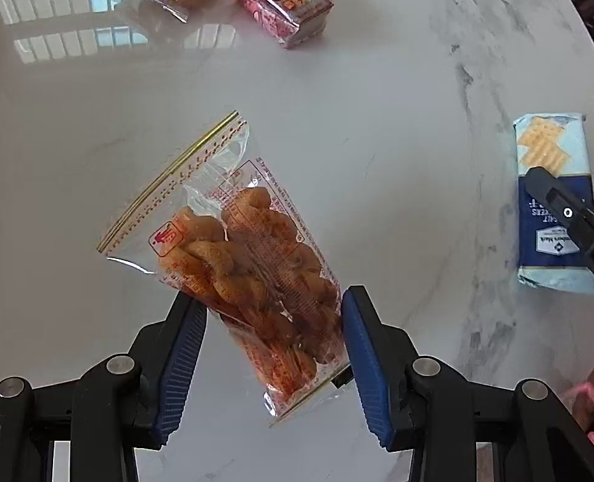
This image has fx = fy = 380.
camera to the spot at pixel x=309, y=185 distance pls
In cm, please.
17.1cm
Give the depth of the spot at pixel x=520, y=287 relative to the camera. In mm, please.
207mm
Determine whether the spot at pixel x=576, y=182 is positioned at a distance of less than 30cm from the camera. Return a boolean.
true
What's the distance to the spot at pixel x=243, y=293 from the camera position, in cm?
10.3cm
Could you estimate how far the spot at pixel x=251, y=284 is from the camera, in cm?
10.5cm
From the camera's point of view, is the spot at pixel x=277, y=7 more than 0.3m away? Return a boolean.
false
